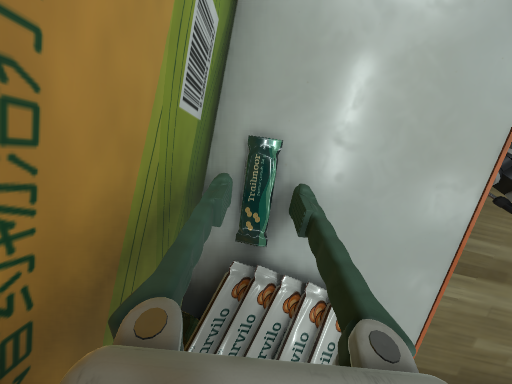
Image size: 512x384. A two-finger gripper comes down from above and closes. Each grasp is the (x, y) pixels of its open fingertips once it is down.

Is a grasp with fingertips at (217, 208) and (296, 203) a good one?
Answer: No

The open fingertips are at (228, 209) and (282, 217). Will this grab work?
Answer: Yes

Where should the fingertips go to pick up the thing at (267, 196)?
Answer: [[233, 189], [283, 196]]

